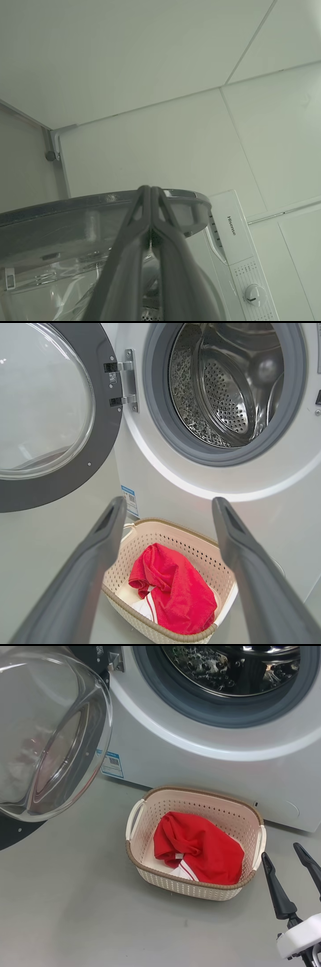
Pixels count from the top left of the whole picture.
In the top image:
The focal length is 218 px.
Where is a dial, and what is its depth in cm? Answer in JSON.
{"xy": [255, 294], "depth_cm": 54.5}
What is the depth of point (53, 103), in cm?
98.0
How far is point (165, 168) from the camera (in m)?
1.17
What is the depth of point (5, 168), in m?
0.92
